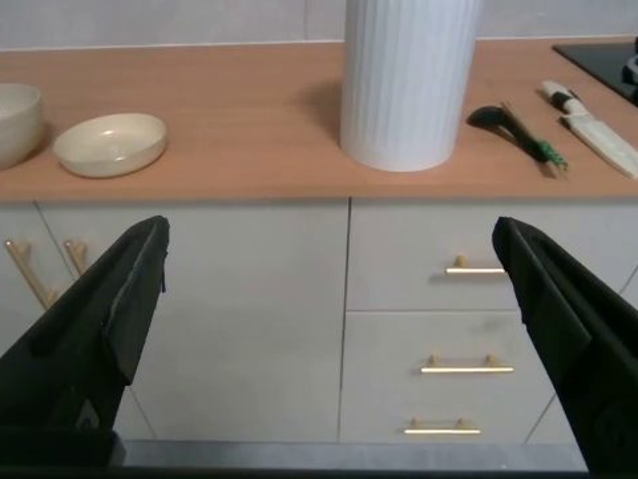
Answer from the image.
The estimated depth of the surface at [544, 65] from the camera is 77.0 cm.
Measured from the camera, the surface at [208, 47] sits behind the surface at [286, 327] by 24.7 cm.
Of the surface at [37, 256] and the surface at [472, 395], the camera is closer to the surface at [37, 256].
